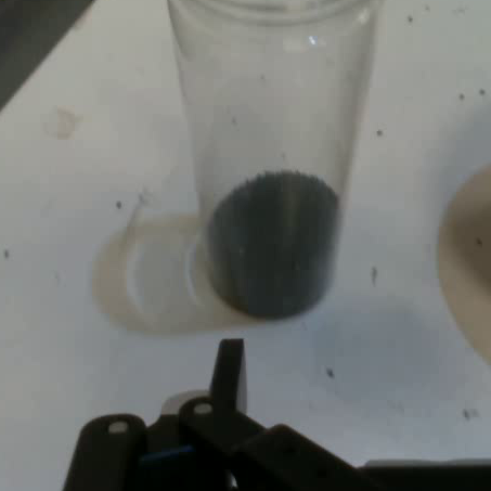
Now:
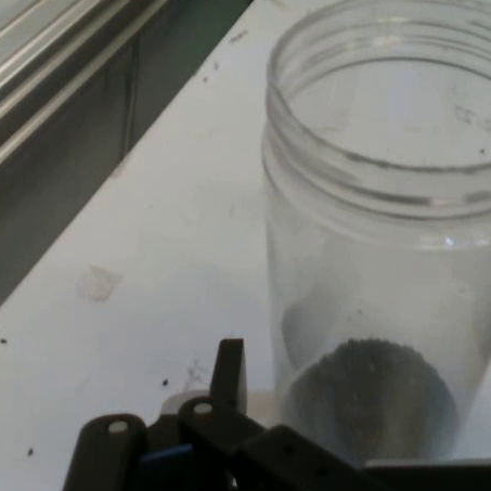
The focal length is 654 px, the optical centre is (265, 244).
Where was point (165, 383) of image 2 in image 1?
[118, 205]
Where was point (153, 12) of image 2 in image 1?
out of view
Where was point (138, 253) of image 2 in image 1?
[97, 98]
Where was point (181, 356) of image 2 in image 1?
[133, 184]
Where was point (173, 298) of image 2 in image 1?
[128, 138]
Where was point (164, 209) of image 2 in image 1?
[121, 61]
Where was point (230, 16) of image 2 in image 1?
out of view
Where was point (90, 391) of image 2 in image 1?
[55, 209]
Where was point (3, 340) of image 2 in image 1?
out of view
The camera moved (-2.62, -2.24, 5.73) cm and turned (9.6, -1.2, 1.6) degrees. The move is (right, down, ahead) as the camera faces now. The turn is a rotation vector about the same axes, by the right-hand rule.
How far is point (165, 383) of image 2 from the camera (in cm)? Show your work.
Match in image 1: (118, 205)
Lens distortion: small
Without the rotation = (118, 205) rotated by (-9.6, 1.2, -1.6) degrees = (132, 319)
Shift in y = 319 - 383 = -64 px
Pixels from centre = 319 - 244 = 75 px
Depth = (focal length · move down - pixels from centre · move ahead) / shift = (654 · (-2.24) - 75 · 5.73) / (-64) = (-1464.96 - 429.75) / (-64) = -1894.71 / (-64) = 29.6 cm
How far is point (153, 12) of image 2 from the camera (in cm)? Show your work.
Match in image 1: out of view, so can't triangulate
Estimated depth ≈ 61.5 cm
